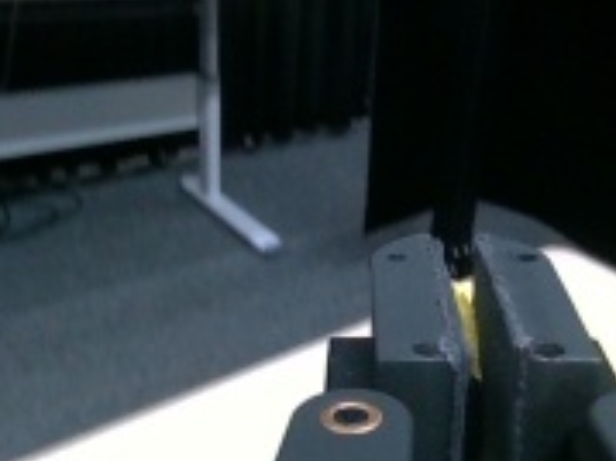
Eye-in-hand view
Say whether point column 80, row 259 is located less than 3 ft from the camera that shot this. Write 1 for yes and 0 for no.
0

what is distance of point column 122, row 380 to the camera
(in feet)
Point column 122, row 380 lies at roughly 5.3 ft from the camera.

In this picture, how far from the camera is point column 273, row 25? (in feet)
Point column 273, row 25 lies at roughly 9.0 ft from the camera.

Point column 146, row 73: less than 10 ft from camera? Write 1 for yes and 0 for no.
1

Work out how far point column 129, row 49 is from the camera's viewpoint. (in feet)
Looking through the camera, point column 129, row 49 is about 7.6 ft away.

